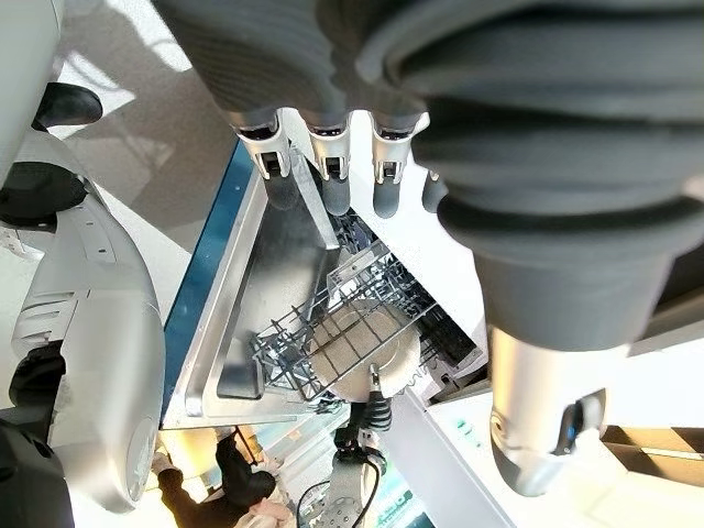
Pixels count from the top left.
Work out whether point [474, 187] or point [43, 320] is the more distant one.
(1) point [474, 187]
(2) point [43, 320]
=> 2
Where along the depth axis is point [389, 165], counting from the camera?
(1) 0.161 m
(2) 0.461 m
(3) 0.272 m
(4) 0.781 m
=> 1
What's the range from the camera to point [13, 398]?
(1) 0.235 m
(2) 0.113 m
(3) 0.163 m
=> 1
